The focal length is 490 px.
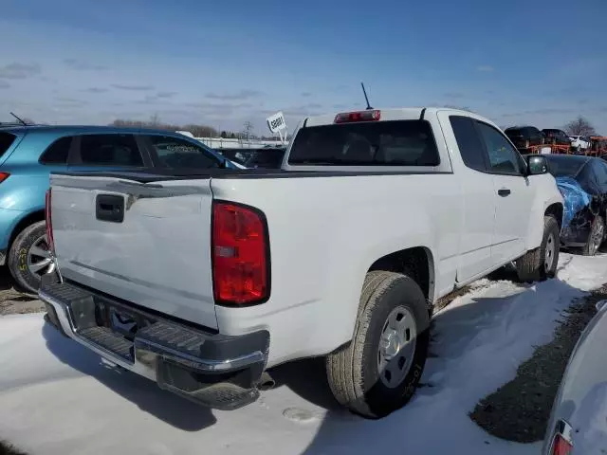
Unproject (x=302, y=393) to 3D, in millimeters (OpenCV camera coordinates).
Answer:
(-10, 1125, 3305)

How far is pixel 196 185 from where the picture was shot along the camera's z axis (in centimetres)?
215

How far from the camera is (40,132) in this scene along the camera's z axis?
213 inches

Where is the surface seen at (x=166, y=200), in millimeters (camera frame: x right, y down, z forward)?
(-640, -126, 2281)

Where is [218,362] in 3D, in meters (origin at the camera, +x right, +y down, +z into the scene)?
(-0.35, 0.56, 2.04)

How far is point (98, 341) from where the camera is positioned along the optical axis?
2.62m

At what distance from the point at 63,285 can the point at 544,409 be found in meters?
3.16

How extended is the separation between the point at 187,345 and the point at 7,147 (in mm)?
4208

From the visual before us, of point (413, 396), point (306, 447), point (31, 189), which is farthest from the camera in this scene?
point (31, 189)

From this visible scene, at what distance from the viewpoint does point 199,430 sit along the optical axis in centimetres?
283

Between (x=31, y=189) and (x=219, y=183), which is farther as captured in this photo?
(x=31, y=189)

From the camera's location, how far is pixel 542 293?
5469 millimetres

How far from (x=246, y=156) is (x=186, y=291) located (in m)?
13.5

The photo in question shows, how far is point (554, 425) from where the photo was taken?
1.54 meters

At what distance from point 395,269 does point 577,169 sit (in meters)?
6.42

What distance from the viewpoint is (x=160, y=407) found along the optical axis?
10.0 feet

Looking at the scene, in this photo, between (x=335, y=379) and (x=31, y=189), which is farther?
(x=31, y=189)

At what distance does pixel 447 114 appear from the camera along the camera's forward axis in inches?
160

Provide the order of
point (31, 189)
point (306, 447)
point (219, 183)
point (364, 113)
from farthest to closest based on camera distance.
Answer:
point (31, 189), point (364, 113), point (306, 447), point (219, 183)

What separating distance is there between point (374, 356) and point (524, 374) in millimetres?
1519

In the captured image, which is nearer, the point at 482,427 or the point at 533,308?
the point at 482,427

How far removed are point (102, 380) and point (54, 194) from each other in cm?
132

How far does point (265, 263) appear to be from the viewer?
7.00 feet
